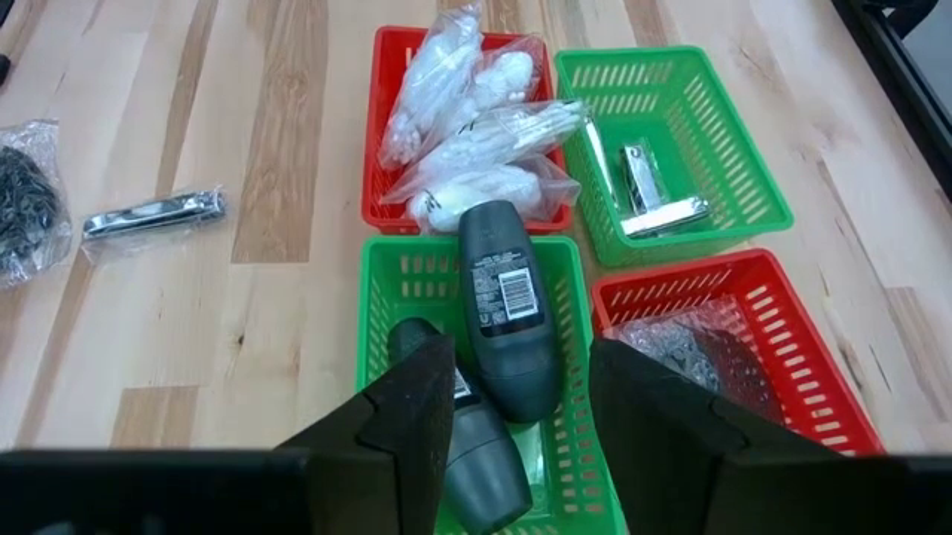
The along-axis distance from the fingertips to the red basket at pixel column 397, row 42 works out to 258 millimetres.
The TCP reaches the green basket at pixel column 652, row 94 after a tool-frame translation of 125 millimetres to the right, 54 millimetres up and 295 millimetres forward.
The sideways and vertical offset from the gripper's axis to the red basket at pixel column 397, row 42 is 63 millimetres to the left and 87 millimetres up.
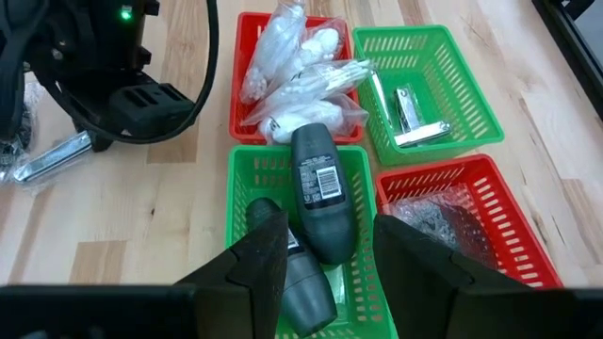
The along-axis distance from the fingertips to the red basket at pixel column 252, row 20 works out to 257 millimetres.
The TCP reaches the green basket at pixel column 413, row 53 after a tool-frame translation of 122 millimetres to the right, 61 millimetres up and 291 millimetres forward.
The sideways and vertical offset from the gripper's axis to the red basket at pixel column 252, row 20 is 62 millimetres to the left and 93 millimetres up.
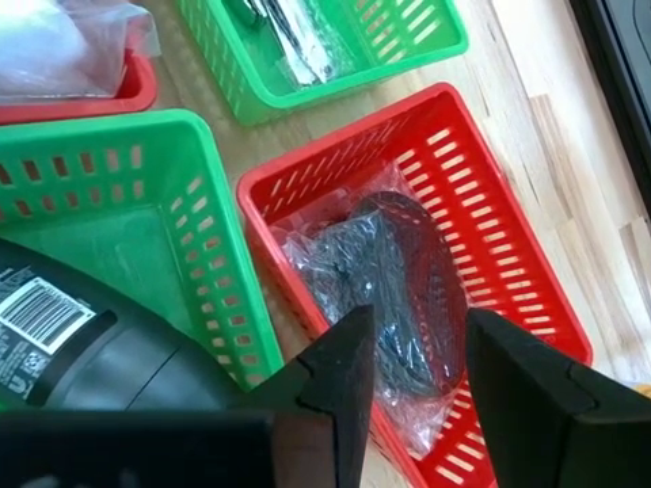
The along-axis distance from the fingertips to the barcode works out to 18 millimetres.
The TCP reaches the red basket at pixel column 422, row 136 after a tool-frame translation of 11 millimetres to the right, 31 millimetres up and 124 millimetres forward.
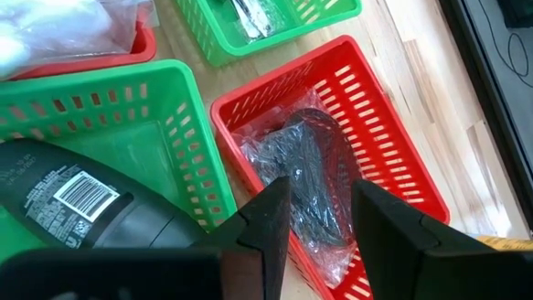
The along-axis distance from the fingertips to the barcode works out to 19 millimetres.
The TCP reaches the red basket at pixel column 332, row 70 after a tool-frame translation of 19 millimetres to the right, 26 millimetres up and 123 millimetres forward.
